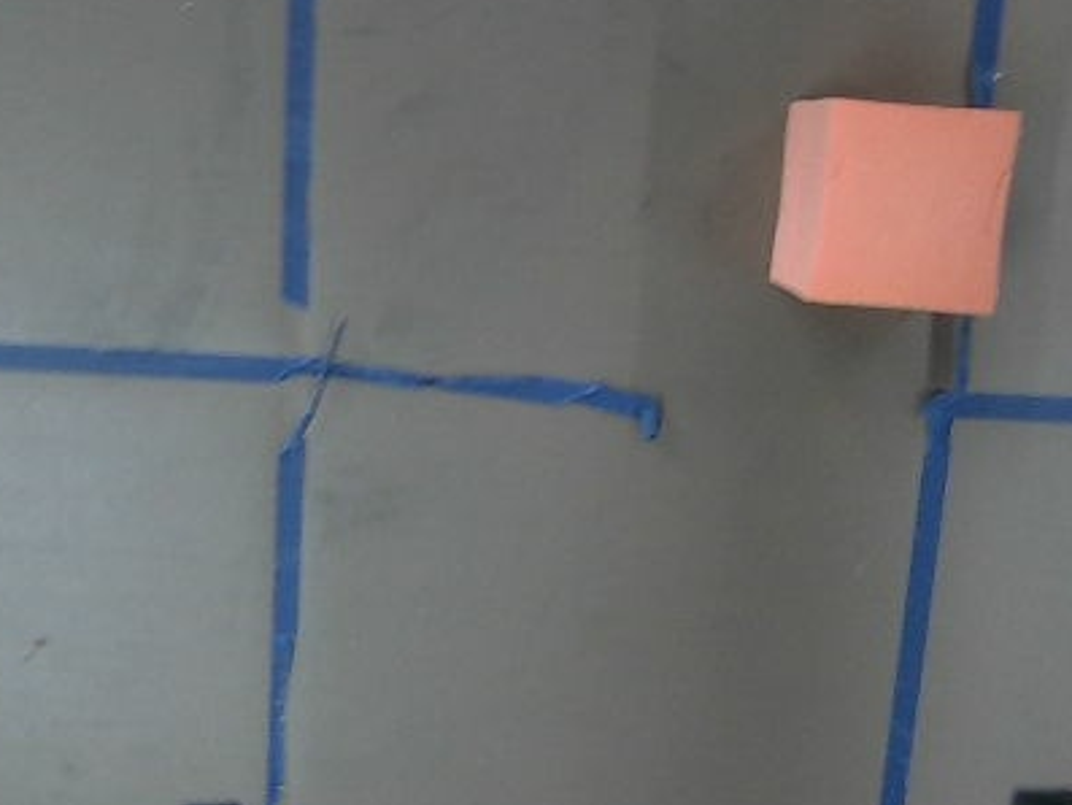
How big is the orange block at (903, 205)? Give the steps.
Actual span ≈ 7.2 cm
Edge pixels: (782, 196), (1003, 214)
Span in the image = √((1003 - 782)² + (214 - 196)²) = 222 px
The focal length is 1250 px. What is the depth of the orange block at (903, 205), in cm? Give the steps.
Depth = focal length · actual span / span in the image = 1250 · 7.2 / 222 = 40.5 cm
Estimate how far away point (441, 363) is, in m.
0.454
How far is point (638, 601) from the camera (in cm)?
47.1
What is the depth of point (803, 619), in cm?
47.3
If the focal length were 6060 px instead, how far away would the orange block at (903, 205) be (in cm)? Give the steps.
Depth = focal length · actual span / span in the image = 6060 · 7.2 / 222 = 196.5 cm
